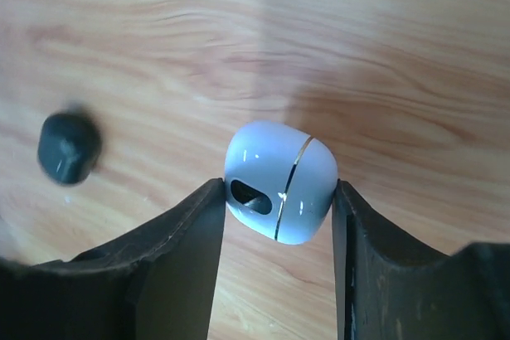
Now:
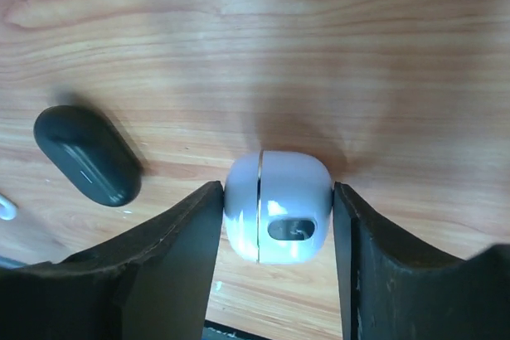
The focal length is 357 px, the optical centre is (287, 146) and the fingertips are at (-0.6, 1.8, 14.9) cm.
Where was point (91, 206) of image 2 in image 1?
[40, 187]
